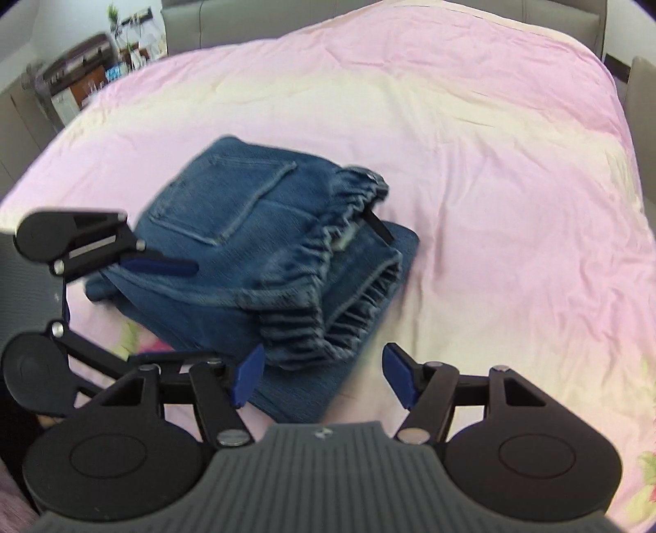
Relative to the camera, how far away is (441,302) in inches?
9.70

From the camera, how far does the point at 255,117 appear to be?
438 millimetres

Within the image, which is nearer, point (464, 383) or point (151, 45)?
point (464, 383)

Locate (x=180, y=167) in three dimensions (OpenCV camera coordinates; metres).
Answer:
(-0.215, -0.158, 0.394)

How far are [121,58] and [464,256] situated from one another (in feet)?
6.46

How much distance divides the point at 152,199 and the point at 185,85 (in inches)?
16.97

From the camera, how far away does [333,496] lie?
0.134 ft

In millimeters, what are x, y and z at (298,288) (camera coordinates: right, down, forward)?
(-20, 8, 206)

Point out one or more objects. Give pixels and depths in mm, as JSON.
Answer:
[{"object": "pink bedsheet", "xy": [472, 144], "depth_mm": 352}]

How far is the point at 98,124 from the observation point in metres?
0.60

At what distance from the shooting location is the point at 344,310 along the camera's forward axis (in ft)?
0.75

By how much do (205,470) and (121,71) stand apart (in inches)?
77.43

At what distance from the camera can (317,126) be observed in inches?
15.84

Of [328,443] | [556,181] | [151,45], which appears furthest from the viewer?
[151,45]

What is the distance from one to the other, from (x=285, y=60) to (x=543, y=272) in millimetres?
652

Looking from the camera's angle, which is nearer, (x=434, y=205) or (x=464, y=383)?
(x=464, y=383)

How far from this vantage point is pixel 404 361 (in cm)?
10.9

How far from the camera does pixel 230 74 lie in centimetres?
57.0
